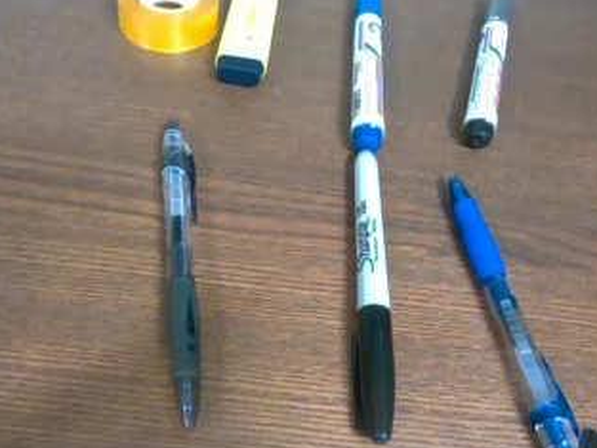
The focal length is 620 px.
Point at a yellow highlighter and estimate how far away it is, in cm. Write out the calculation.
Position in the image: (247, 18)
Opposite edges: (228, 11), (275, 20)
Size in pixels = √((275 - 228)² + (20 - 11)²) = 48 px
Actual size ≈ 2.6 cm
Depth = focal length × actual size / size in pixels = 620 × 2.6 / 48 = 33.6 cm
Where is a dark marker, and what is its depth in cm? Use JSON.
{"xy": [487, 69], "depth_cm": 32.9}
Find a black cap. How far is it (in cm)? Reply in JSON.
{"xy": [370, 315], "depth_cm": 23.0}
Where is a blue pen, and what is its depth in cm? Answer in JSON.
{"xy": [512, 323], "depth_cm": 24.3}
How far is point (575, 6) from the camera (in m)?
0.411
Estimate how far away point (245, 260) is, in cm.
25.3
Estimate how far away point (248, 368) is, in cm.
22.4
